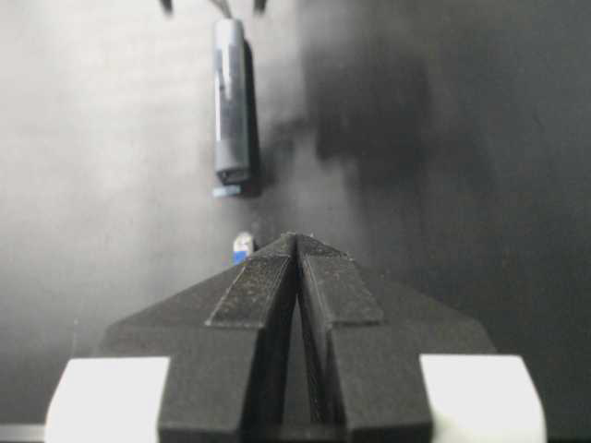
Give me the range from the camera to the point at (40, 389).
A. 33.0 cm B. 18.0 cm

A.

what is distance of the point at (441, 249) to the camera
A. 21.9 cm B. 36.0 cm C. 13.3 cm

B.

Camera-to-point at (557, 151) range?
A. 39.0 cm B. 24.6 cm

A.

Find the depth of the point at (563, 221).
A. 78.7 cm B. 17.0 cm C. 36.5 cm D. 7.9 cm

C.

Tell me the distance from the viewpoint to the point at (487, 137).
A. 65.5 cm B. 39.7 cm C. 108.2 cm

B.

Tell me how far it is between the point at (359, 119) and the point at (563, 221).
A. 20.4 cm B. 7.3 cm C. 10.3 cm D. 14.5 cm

D.

